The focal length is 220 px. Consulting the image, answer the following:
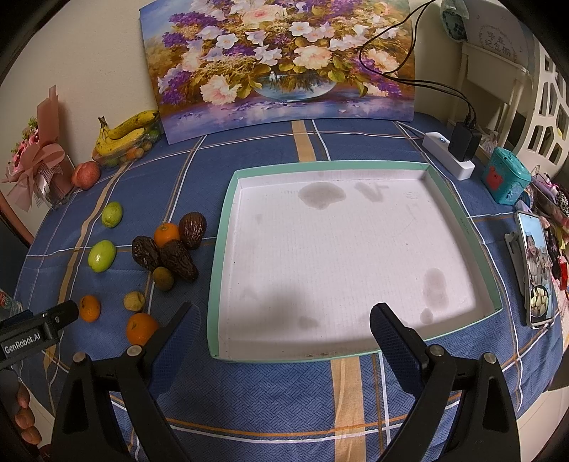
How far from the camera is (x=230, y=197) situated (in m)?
0.259

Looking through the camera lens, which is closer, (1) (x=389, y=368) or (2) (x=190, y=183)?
(1) (x=389, y=368)

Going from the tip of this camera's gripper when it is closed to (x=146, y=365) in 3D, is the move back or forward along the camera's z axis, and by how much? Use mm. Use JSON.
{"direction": "back", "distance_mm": 72}

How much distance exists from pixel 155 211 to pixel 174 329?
281mm

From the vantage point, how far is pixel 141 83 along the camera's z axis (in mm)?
352

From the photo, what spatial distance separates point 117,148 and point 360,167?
0.533 meters

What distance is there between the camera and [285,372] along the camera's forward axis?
0.538 feet

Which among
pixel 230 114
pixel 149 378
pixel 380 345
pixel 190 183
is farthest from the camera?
pixel 230 114

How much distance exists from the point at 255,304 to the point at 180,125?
17.04 inches

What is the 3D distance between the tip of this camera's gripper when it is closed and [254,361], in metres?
0.069

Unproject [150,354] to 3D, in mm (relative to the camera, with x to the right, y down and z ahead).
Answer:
(-49, 41, 62)

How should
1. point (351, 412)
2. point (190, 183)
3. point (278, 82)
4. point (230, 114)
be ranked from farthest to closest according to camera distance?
1. point (230, 114)
2. point (278, 82)
3. point (190, 183)
4. point (351, 412)

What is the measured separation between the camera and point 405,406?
12.8 cm

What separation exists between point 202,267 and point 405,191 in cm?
28.5

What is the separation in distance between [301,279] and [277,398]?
4.57 inches

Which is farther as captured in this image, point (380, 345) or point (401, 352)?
point (380, 345)

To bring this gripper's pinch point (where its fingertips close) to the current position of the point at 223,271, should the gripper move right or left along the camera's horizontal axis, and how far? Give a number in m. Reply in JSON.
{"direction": "left", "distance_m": 0.061}

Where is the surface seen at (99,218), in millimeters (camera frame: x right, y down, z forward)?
(-363, -51, 312)

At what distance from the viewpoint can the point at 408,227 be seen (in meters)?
0.233

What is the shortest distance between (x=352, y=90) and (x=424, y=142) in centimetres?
18.4

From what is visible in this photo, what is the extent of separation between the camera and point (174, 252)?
0.216m

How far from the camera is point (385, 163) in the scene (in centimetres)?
26.7

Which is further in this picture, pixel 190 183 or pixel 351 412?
pixel 190 183

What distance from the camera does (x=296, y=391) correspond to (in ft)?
0.502

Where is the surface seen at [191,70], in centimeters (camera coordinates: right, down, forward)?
(-19.2, -36.1, 31.5)

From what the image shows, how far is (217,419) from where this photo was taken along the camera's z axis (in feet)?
0.456

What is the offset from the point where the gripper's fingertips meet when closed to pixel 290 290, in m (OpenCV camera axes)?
(0.005, 0.008, 0.077)
